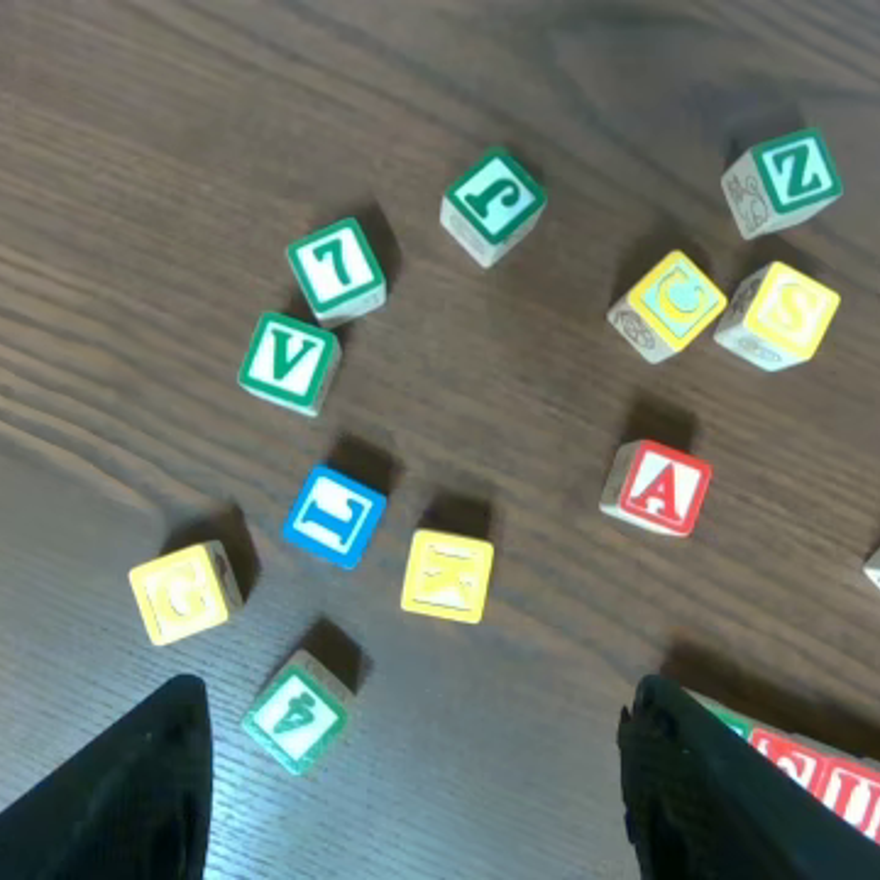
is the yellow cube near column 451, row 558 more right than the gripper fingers Yep
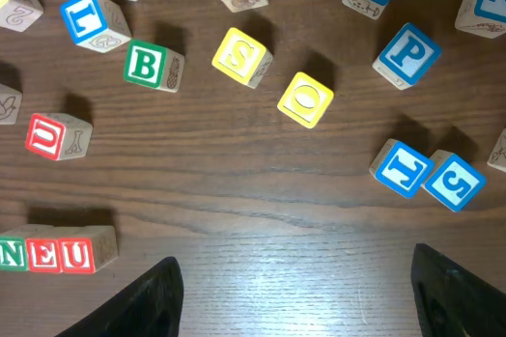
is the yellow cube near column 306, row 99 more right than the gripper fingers Yep
